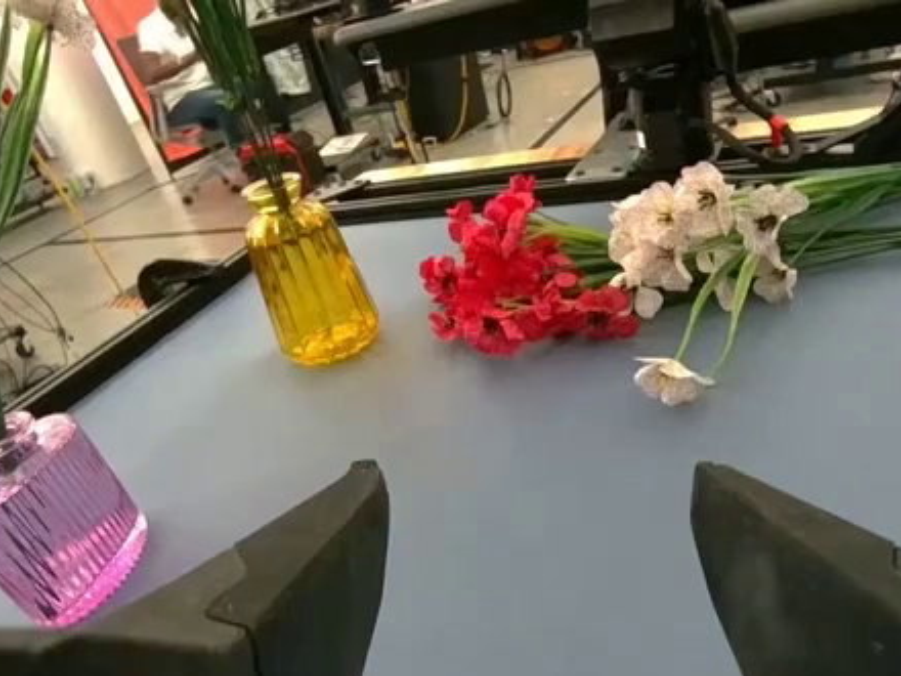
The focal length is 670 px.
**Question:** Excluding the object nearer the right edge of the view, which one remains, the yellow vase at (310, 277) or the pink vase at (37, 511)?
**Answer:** The pink vase.

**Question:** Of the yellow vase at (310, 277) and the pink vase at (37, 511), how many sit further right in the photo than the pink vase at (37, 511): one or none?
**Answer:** One.

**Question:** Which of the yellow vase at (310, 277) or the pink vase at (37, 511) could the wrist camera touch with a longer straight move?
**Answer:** The yellow vase.

